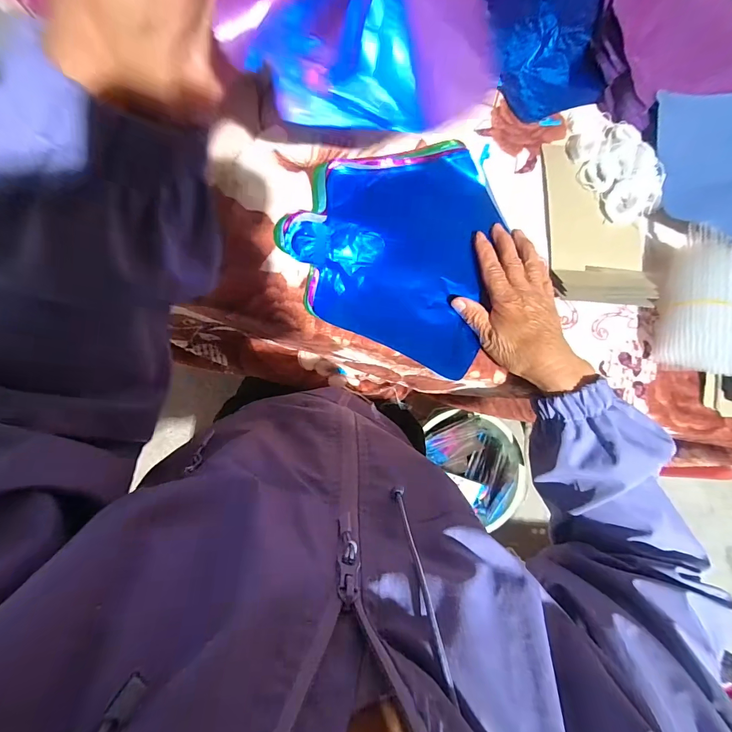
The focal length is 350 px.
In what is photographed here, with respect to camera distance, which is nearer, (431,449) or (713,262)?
(713,262)

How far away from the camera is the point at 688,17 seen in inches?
17.99

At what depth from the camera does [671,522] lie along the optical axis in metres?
0.310

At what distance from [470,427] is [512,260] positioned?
22.44 inches

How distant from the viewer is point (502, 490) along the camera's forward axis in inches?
33.54

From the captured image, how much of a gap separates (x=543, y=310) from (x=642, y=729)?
0.297m

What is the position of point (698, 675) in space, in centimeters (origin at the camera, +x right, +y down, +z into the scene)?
(20.9, 19.5, 22.2)

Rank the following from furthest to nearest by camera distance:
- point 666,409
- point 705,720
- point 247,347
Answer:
point 247,347 > point 666,409 > point 705,720

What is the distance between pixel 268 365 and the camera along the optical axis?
51.2 centimetres

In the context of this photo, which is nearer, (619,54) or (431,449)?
(619,54)

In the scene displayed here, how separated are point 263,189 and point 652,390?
1.566ft

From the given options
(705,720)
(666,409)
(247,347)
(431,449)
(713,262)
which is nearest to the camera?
(705,720)

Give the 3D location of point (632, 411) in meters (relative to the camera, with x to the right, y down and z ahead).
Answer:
(0.242, 0.041, 0.320)

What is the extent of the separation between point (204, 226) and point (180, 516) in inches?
6.05

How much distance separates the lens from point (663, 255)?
1.357 ft

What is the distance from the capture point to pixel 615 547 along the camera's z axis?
319 mm

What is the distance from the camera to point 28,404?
19.7 centimetres

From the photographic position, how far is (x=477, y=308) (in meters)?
0.364

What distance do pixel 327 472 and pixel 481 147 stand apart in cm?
38.9

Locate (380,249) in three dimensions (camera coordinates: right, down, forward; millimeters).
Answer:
(15, -122, 370)

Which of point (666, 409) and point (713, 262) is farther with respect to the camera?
point (666, 409)

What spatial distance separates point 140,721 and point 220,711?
23 millimetres

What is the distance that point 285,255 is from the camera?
355 mm
